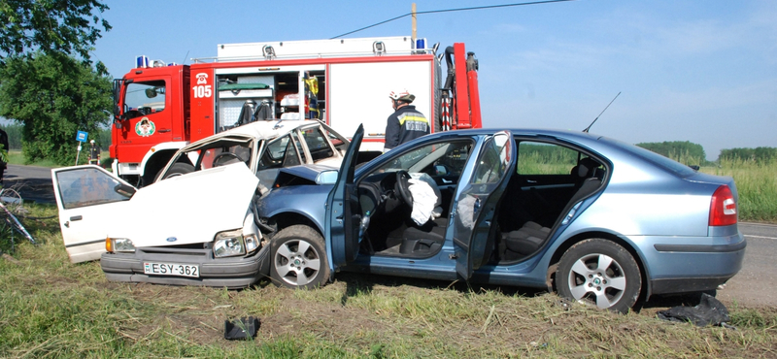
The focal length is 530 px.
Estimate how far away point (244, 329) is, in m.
3.582
